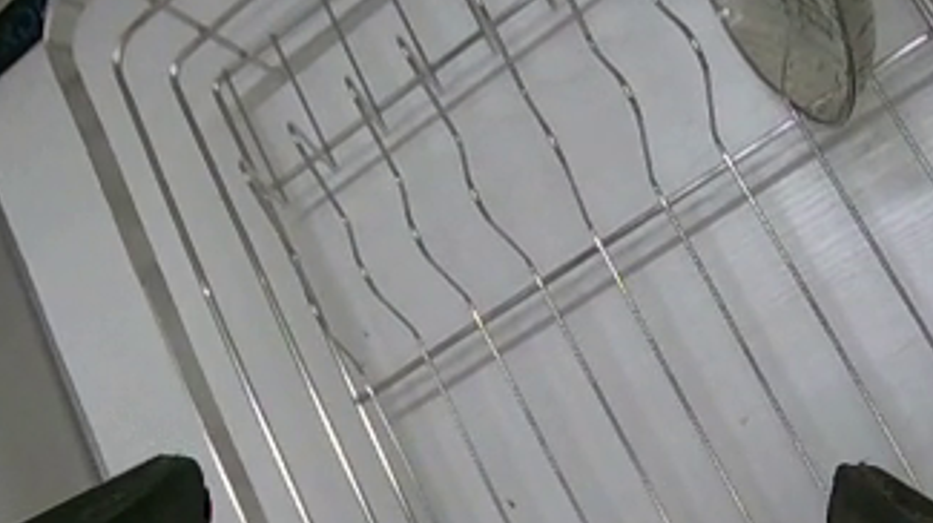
distance gripper fingertips→the dish rack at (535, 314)?
a) 34 centimetres
b) 55 centimetres
a

